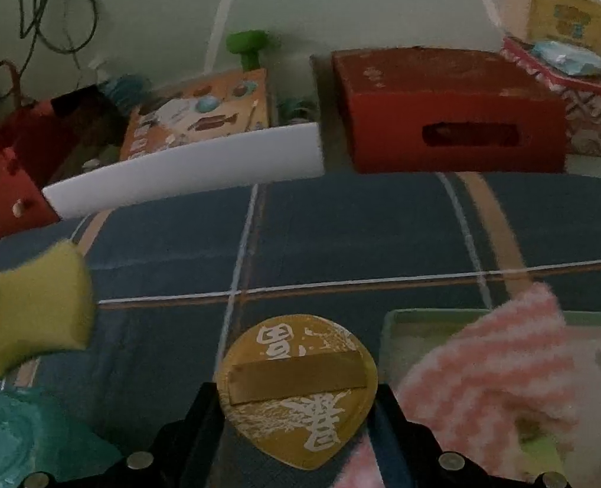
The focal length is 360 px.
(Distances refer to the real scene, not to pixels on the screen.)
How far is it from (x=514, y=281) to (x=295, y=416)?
23.0cm

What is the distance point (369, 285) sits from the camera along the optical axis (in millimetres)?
269

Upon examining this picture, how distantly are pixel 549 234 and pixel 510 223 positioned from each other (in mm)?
41

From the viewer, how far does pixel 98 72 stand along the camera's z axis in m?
0.562

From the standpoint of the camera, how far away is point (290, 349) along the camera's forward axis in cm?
11.1

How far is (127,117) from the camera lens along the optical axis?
612mm

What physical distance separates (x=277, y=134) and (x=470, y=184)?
21.5 cm

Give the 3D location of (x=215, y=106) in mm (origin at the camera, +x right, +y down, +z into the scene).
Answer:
(-118, -200, 486)

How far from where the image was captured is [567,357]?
0.155 meters

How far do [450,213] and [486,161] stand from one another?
194mm

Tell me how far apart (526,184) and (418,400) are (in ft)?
0.999

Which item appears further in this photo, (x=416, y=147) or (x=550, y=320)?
(x=416, y=147)

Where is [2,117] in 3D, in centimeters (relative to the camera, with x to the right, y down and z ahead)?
(-67.2, -32.6, 58.9)

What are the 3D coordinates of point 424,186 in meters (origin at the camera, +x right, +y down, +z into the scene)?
(0.124, -0.061, 0.350)

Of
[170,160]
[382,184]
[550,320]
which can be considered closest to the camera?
[550,320]

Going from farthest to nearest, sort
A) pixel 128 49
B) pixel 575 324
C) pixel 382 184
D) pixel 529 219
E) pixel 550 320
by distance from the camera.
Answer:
pixel 128 49
pixel 382 184
pixel 529 219
pixel 575 324
pixel 550 320

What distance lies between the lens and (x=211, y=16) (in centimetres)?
55.0

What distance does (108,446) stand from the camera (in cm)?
18.7

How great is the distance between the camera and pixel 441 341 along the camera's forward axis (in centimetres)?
21.5

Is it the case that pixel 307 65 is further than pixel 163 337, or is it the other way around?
pixel 307 65

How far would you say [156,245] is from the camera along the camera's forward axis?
1.124ft

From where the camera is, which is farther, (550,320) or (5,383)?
(5,383)

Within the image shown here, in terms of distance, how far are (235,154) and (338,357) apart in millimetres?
343
